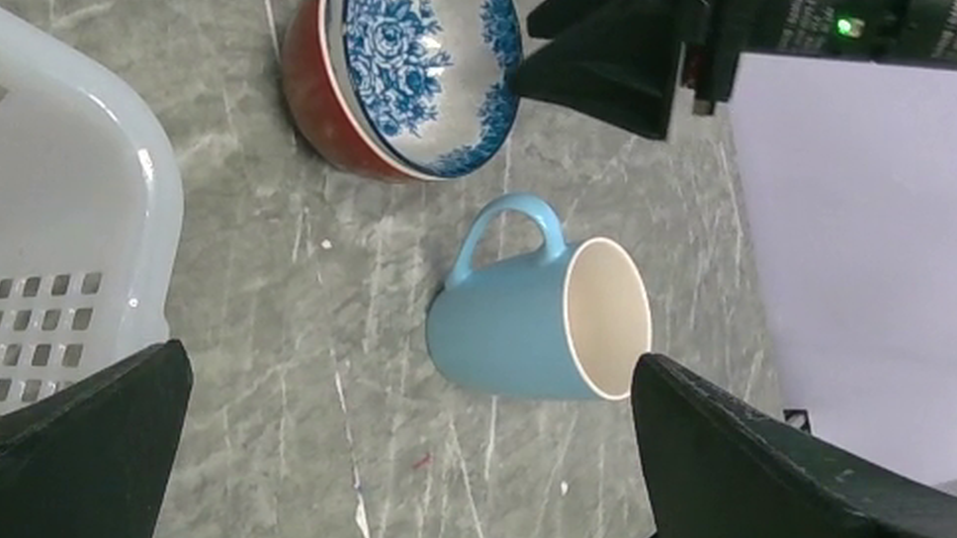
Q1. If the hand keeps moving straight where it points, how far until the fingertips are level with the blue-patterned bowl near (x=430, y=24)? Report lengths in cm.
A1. About 27.6cm, forward only.

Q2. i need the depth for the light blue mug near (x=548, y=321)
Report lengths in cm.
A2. 36.9cm.

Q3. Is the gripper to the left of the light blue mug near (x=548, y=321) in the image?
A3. yes

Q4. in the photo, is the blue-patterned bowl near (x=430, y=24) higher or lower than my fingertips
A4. The blue-patterned bowl near (x=430, y=24) is higher in the photo.

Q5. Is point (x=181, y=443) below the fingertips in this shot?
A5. Yes.

